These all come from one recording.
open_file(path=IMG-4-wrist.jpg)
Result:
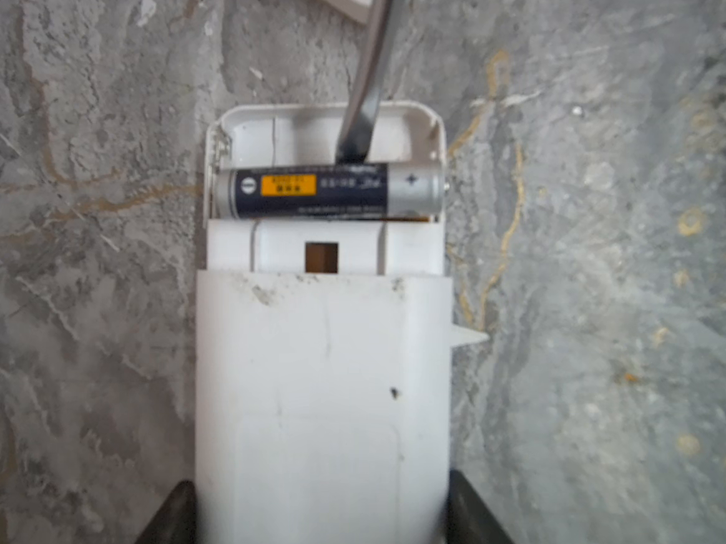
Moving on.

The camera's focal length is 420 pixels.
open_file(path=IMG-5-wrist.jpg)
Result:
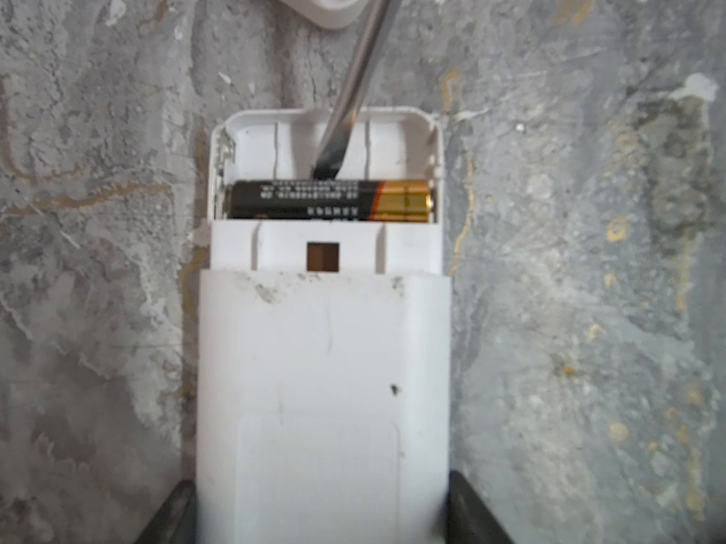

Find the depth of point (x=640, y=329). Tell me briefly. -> Point (x=640, y=329) sits about 11.0cm away.
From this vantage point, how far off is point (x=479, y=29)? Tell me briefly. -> I'd say 10.9cm.
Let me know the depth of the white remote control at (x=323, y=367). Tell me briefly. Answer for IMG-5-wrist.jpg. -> 8.4cm, roughly.
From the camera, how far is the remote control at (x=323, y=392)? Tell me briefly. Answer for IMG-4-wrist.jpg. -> Estimated at 8.2cm.
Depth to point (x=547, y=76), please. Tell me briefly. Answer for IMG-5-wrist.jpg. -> 11.0cm.
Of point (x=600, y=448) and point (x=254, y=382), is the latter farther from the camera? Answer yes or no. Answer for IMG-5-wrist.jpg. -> No
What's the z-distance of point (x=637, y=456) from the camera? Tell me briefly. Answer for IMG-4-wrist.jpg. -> I'd say 10.1cm.
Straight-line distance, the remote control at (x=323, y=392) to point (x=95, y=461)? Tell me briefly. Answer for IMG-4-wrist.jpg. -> They're about 6.8cm apart.
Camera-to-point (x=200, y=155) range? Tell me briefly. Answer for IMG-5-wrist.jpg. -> Approximately 10.2cm.
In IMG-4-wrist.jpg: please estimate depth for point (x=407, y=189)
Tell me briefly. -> Around 8.7cm.
